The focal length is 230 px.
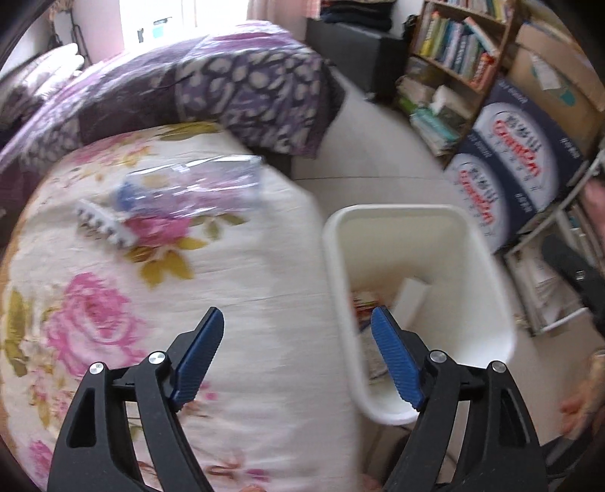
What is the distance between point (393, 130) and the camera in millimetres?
851

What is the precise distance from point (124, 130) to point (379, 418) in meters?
0.587

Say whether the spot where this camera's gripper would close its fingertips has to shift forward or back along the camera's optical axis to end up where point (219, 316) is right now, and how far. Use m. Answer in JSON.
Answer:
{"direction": "back", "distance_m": 0.025}

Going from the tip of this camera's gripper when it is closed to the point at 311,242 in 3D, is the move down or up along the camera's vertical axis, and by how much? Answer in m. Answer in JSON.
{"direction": "up", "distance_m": 0.043}

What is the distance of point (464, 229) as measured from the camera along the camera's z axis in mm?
265

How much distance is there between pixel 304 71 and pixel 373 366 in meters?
0.557

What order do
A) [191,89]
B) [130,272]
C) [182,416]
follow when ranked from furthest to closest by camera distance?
[191,89] > [130,272] > [182,416]

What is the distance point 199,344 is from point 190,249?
0.149 m

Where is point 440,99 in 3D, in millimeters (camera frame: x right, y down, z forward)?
(530, -563, 607)

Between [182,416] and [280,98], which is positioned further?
[280,98]

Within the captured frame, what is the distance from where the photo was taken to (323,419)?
14.7cm

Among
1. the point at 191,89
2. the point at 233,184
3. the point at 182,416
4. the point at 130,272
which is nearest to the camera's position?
the point at 182,416

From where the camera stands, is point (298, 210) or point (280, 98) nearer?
point (298, 210)

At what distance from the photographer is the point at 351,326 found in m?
0.181

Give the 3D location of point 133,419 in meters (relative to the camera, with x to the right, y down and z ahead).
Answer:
(-0.143, 0.146, 0.123)

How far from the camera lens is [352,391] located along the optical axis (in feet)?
0.522

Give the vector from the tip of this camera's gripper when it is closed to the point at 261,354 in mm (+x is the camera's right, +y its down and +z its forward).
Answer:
(-28, 47, 39)

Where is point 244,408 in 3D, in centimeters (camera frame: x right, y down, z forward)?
(-4.1, 12.1, 14.7)

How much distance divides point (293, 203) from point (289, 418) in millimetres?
207

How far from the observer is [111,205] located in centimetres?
22.5

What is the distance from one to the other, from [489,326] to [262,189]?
0.344 meters

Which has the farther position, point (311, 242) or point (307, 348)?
point (311, 242)

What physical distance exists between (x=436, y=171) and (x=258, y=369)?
0.894 meters

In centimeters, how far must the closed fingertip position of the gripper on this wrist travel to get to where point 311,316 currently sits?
6.2

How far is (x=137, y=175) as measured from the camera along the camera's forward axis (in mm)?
247

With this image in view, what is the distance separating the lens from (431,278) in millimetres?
348

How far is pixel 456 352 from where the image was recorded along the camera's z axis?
0.893 feet
